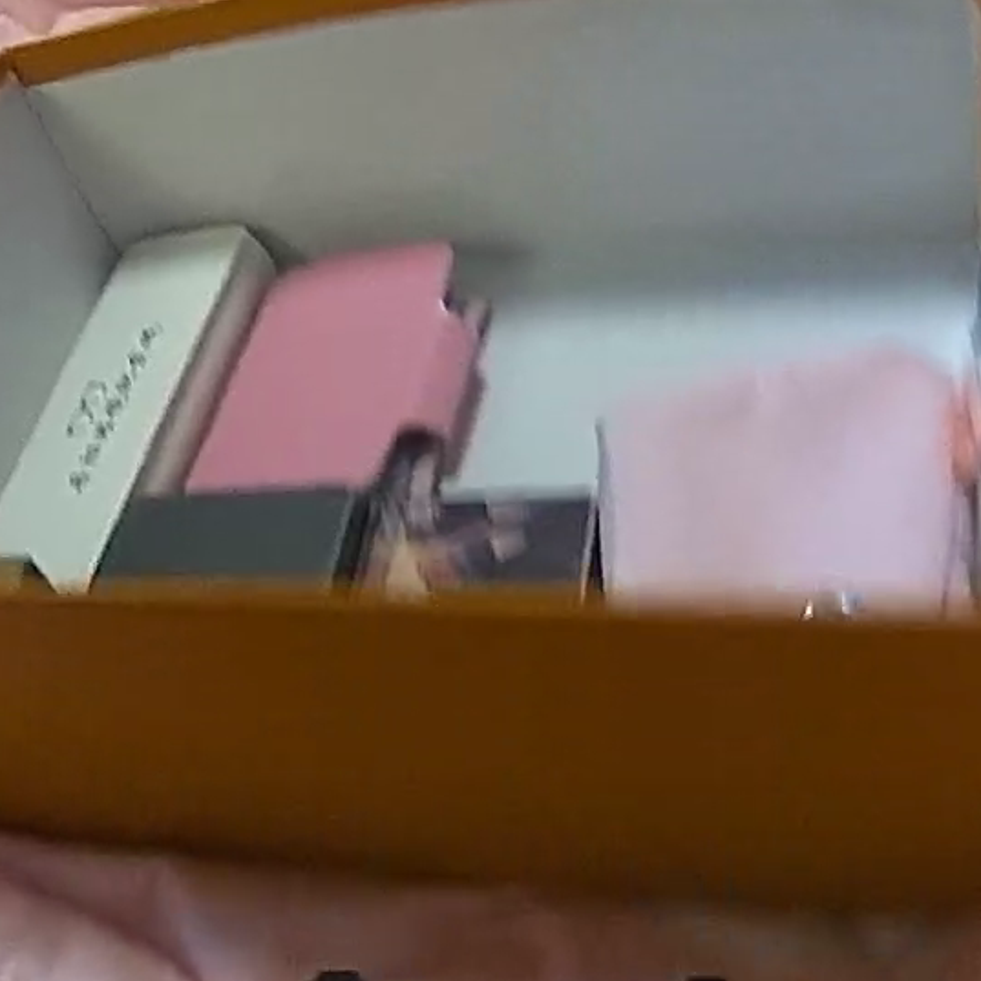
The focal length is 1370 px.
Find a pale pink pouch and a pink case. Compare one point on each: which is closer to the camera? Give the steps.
Pale pink pouch: at (780, 486), depth ≈ 30.2 cm
Pink case: at (333, 377), depth ≈ 39.2 cm
Depths: 30.2 < 39.2
Answer: pale pink pouch
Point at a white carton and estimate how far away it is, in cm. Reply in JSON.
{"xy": [141, 422], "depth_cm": 38.6}
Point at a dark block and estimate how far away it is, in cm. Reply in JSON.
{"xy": [223, 541], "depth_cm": 34.5}
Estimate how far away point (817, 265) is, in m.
0.387
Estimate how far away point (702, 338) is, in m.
0.384
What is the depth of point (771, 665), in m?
0.212
